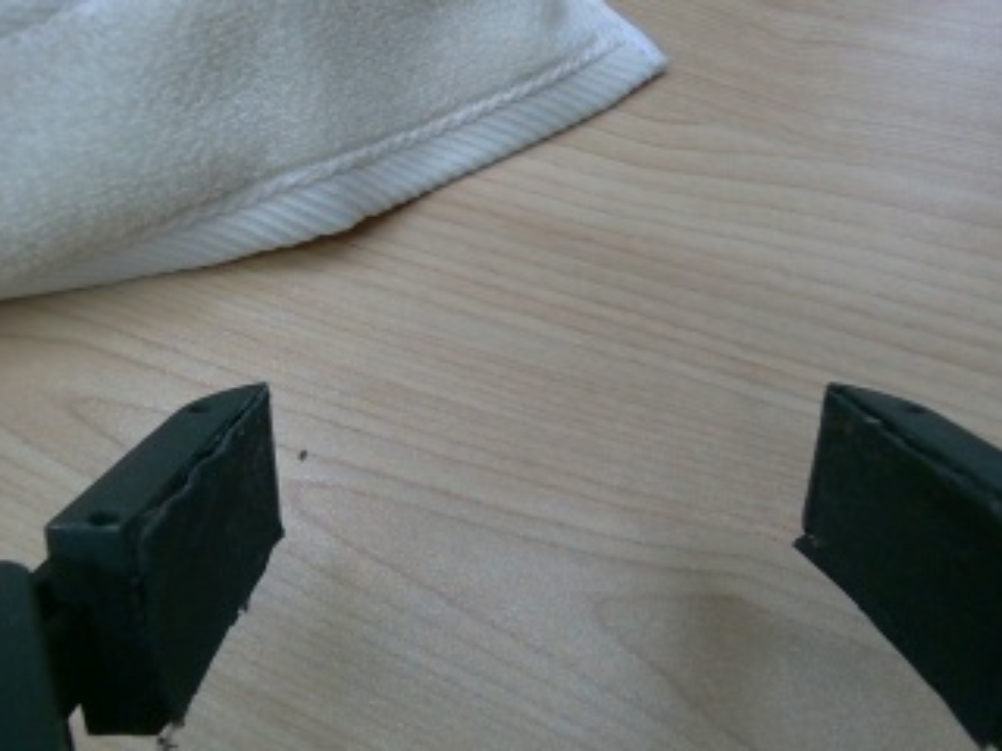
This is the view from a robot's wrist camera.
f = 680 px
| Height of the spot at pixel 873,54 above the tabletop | 0 centimetres. |
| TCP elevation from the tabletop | 2 centimetres. |
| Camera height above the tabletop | 12 centimetres. |
